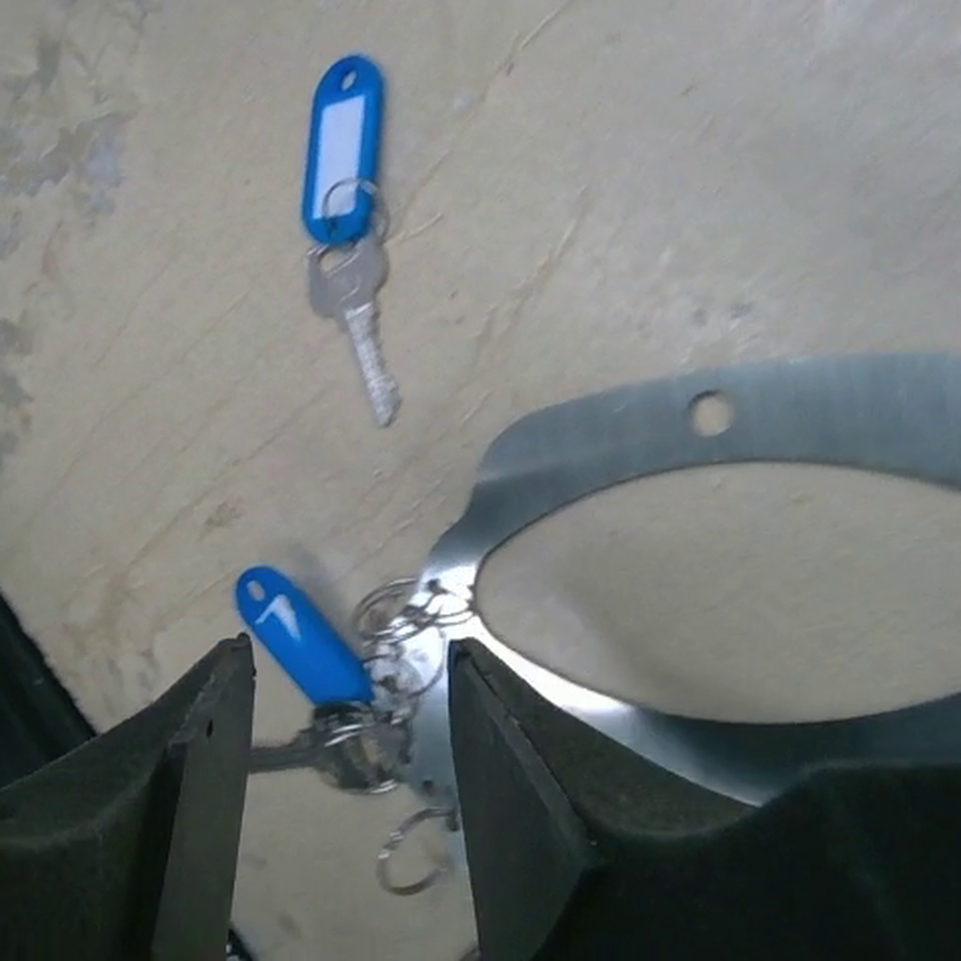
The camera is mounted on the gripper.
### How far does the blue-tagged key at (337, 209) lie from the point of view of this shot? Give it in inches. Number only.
8.7

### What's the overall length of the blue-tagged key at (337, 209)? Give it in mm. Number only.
48

